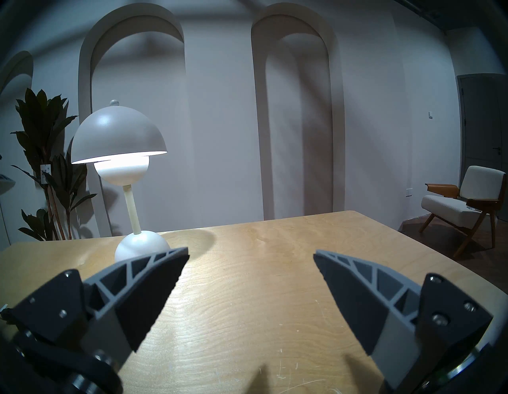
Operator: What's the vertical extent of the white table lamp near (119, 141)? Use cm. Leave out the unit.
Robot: 29.0
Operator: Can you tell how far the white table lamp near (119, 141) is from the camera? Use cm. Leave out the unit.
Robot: 27.7
